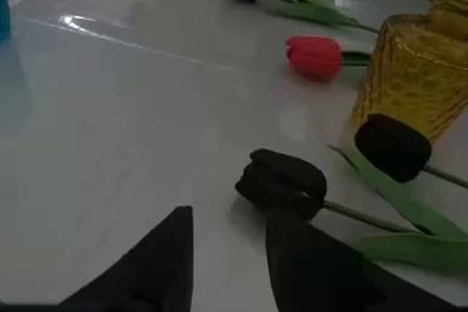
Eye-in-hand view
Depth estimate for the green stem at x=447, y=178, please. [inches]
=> 9.8 inches
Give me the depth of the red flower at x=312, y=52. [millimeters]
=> 326 millimeters
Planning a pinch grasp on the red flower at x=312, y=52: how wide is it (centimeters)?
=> 4.3 centimeters
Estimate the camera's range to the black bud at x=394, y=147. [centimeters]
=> 23.2 centimeters
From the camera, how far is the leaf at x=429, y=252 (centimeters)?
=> 20.4 centimeters
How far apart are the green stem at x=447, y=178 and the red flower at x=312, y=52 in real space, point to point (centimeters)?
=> 14.2 centimeters
